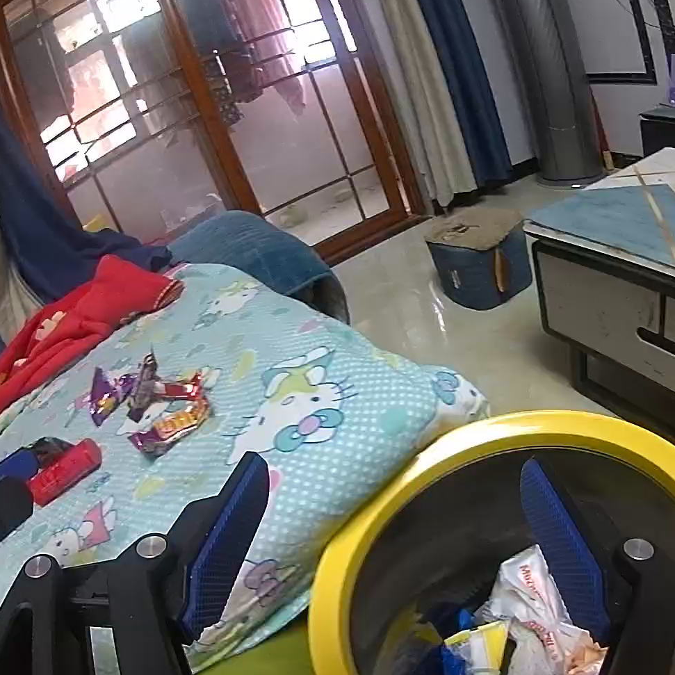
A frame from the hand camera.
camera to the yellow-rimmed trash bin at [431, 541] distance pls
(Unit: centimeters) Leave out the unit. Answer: 33.7
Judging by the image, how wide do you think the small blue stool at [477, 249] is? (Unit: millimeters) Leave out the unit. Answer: 307
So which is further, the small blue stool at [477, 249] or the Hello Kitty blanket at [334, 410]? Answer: small blue stool
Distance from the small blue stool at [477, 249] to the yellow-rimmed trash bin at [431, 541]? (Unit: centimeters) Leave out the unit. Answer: 104.0
